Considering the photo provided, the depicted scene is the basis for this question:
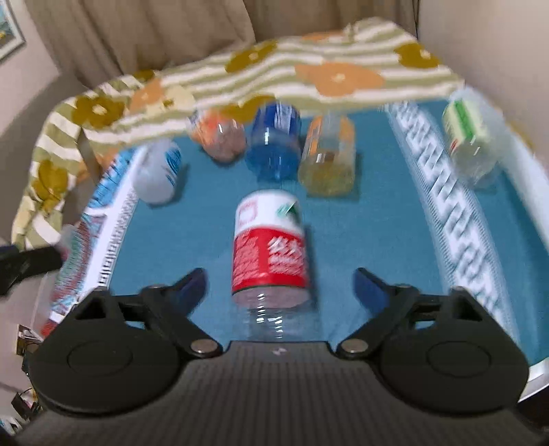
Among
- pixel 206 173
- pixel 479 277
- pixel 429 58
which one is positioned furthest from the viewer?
pixel 429 58

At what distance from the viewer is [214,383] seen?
4.5 centimetres

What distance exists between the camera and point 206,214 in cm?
29.4

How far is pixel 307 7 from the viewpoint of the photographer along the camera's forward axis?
3.028 feet

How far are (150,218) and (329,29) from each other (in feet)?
4.150

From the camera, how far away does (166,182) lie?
1.020 ft

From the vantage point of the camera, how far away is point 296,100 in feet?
2.180

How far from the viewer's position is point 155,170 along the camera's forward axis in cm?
29.8

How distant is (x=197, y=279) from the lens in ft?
0.375

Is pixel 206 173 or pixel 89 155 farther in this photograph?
pixel 89 155

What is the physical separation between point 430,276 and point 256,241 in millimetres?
163

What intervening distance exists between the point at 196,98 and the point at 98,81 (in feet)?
3.462

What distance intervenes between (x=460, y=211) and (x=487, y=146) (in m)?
0.084

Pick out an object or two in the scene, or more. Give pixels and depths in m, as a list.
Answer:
- teal table [378,240]: 0.236 m
- red-and-white cup [269,247]: 0.189 m

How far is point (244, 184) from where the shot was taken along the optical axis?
31.3cm

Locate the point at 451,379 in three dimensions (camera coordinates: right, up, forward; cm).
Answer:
(3.8, -3.6, 3.8)

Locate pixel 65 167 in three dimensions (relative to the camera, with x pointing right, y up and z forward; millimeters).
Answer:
(-917, 220, 792)

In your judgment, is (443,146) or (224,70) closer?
(443,146)
